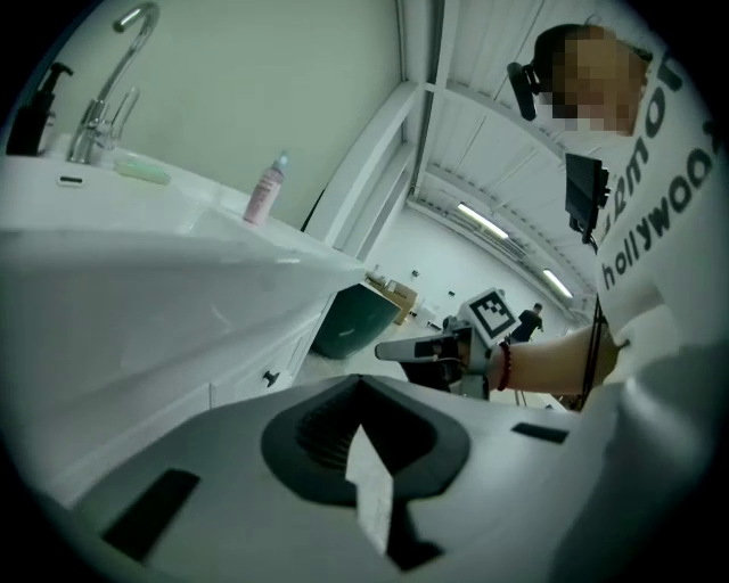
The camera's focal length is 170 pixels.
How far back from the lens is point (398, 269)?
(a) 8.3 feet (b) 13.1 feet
(b)

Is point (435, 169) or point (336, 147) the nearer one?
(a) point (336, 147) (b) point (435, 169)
(a)

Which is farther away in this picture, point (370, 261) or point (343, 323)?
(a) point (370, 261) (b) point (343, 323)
(a)

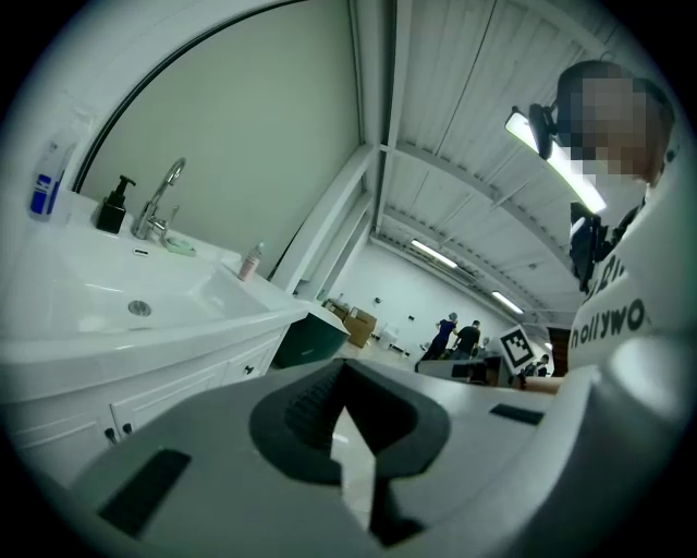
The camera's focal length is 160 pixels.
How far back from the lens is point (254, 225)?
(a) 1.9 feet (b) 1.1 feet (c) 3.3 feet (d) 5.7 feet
(c)

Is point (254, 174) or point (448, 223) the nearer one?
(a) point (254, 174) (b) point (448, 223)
(a)

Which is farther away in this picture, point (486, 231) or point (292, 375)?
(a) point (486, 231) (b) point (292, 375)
(a)

